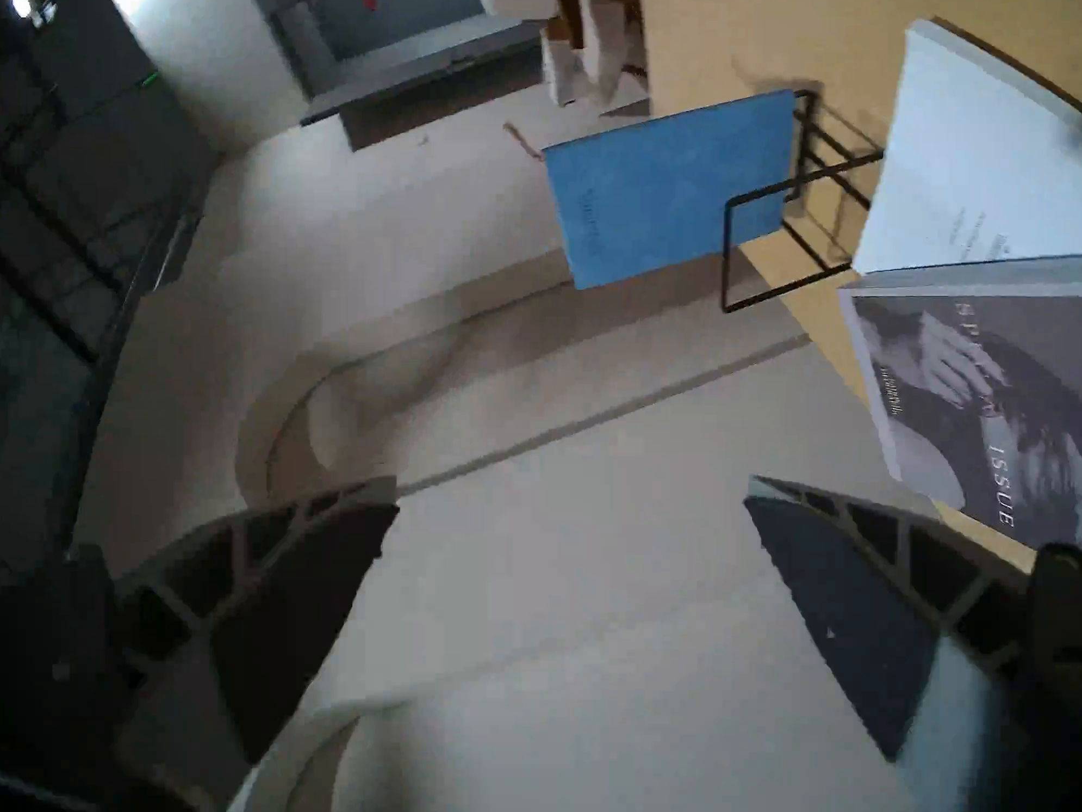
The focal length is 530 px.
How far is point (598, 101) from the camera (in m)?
2.542
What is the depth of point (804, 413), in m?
1.418
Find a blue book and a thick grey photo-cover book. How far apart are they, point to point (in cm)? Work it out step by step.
Blue book: at (665, 188), depth ≈ 45.3 cm
Thick grey photo-cover book: at (1072, 405), depth ≈ 22.3 cm
Gap in the image plane ≈ 23.5 cm
Depth gap = 45.3 − 22.3 = 23.0 cm
Distance = √(gap in the image plane² + depth gap²) = √(23.5² + 23.0²) = 32.9 cm
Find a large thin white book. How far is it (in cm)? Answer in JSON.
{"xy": [987, 157], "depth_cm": 27.3}
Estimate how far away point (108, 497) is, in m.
1.710
